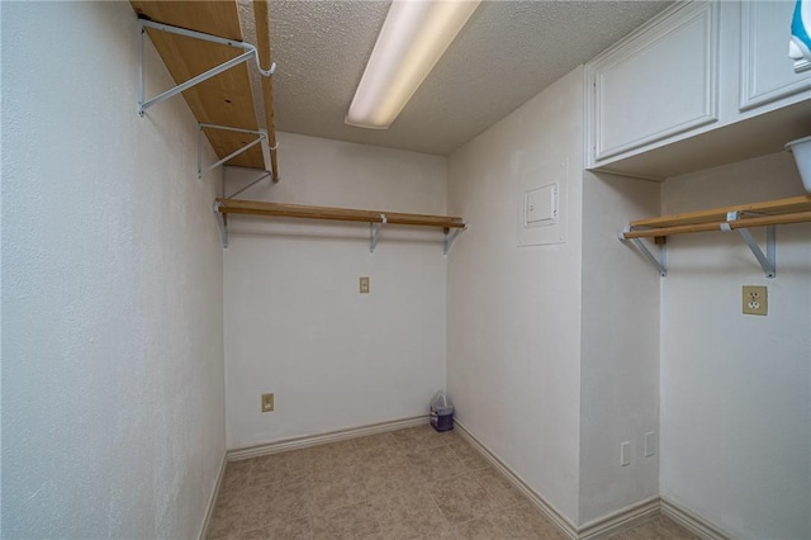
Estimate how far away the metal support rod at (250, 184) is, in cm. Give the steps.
Opposite edges: (223, 185), (270, 177)
True span ≈ 34.0 cm
Span in pixels = sqrt((270 - 223)^2 + (185 - 177)^2) = 48 px
Focal length ≈ 310 px
Distance = focal length * true span / span in pixels = 310 * 34.0 / 48 = 219.6 cm
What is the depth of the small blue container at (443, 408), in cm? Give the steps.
Opposite edges: (442, 390), (442, 432)
True span ≈ 34.6 cm
Span in pixels = 432 - 390 = 42 px
Distance = focal length * true span / span in pixels = 310 * 34.6 / 42 = 255.4 cm
